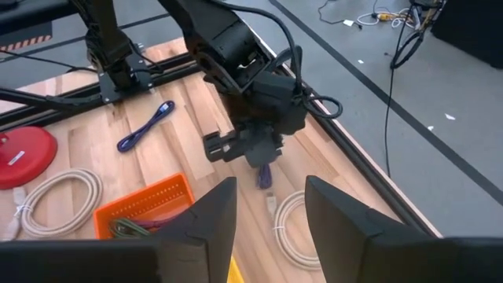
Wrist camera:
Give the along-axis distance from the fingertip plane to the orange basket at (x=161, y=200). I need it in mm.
295
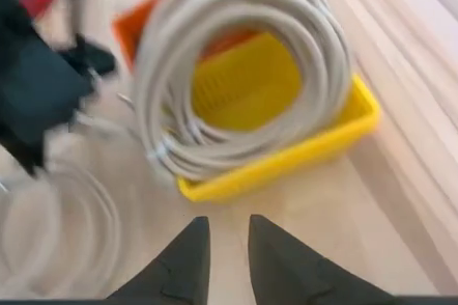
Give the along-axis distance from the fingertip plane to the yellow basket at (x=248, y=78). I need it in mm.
238
